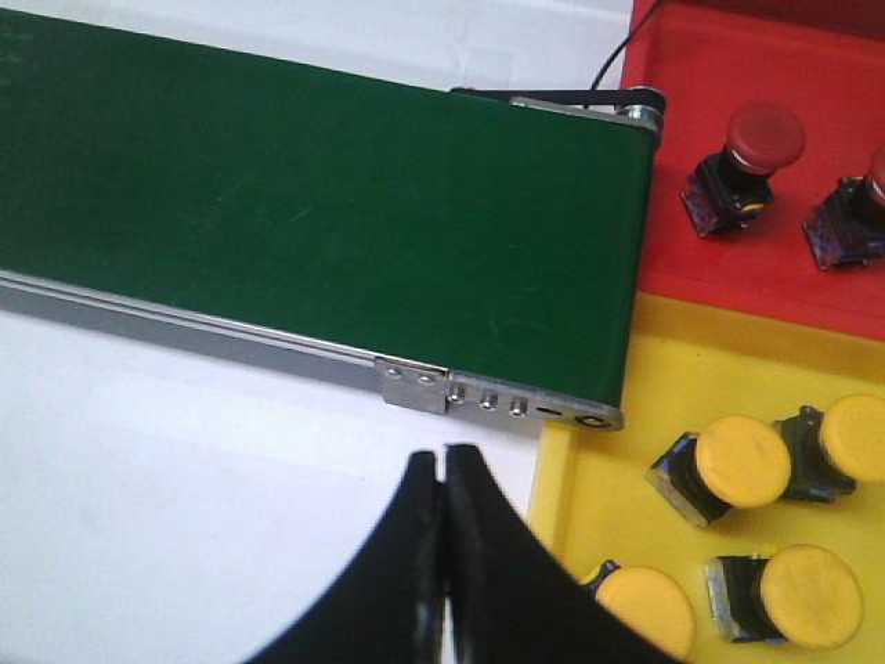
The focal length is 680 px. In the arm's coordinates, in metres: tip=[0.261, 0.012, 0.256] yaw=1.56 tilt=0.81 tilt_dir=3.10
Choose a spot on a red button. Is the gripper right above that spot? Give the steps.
Red button: pixel (766, 134)
Going straight down, the gripper lands at: (441, 596)
Gap right in the image: about 0.163 m
Gap up in the image: about 0.203 m
Image right, in the arm's axes = (cos(yaw), sin(yaw)) = (cos(1.56), sin(1.56)) = (0.011, 1.000)
Image up, in the arm's axes = (-sin(yaw), cos(yaw)) = (-1.000, 0.011)
Move = gap right * image right + gap up * image up = 0.163 * (0.011, 1.000) + 0.203 * (-1.000, 0.011) = (-0.201, 0.165) m
New position = tip + move = (0.261, 0.012) + (-0.201, 0.165) = (0.060, 0.177) m
Length of the move = sqrt((-0.201)^2 + 0.165^2) = 0.260 m
Lined up (within 0.02 m)? 0.260 >= 0.02, so no
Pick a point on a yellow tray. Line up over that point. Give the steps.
Yellow tray: pixel (701, 363)
Going straight down, the gripper lands at: (441, 596)
Gap right in the image: about 0.144 m
Gap up in the image: about 0.116 m
Image right, in the arm's axes = (cos(yaw), sin(yaw)) = (cos(1.56), sin(1.56)) = (0.011, 1.000)
Image up, in the arm's axes = (-sin(yaw), cos(yaw)) = (-1.000, 0.011)
Move = gap right * image right + gap up * image up = 0.144 * (0.011, 1.000) + 0.116 * (-1.000, 0.011) = (-0.114, 0.145) m
New position = tip + move = (0.261, 0.012) + (-0.114, 0.145) = (0.147, 0.157) m
Length of the move = sqrt((-0.114)^2 + 0.145^2) = 0.184 m
Lined up before moving (within 0.02 m)? 0.184 >= 0.02, so no
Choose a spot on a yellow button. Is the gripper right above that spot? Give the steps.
Yellow button: pixel (812, 601)
Going straight down, the gripper lands at: (441, 596)
Gap right in the image: about 0.140 m
Gap up in the image: about -0.007 m
Image right, in the arm's axes = (cos(yaw), sin(yaw)) = (cos(1.56), sin(1.56)) = (0.011, 1.000)
Image up, in the arm's axes = (-sin(yaw), cos(yaw)) = (-1.000, 0.011)
Move = gap right * image right + gap up * image up = 0.140 * (0.011, 1.000) + (-0.007) * (-1.000, 0.011) = (0.009, 0.140) m
New position = tip + move = (0.261, 0.012) + (0.009, 0.140) = (0.270, 0.152) m
Length of the move = sqrt(0.009^2 + 0.140^2) = 0.140 m
Lined up (within 0.02 m)? 0.140 >= 0.02, so no
